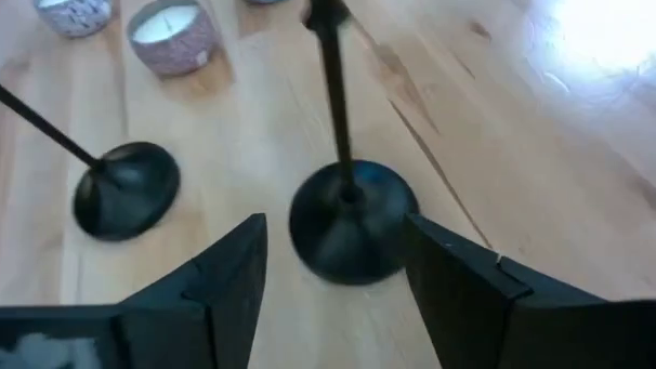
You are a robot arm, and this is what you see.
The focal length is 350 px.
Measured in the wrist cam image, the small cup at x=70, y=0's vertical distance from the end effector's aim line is 0.090 m up.
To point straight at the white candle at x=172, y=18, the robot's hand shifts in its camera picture up.
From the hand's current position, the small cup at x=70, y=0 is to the left.
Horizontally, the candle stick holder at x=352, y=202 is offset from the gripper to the right.
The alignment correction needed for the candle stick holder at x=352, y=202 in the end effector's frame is 0.011 m right and 0.021 m down.
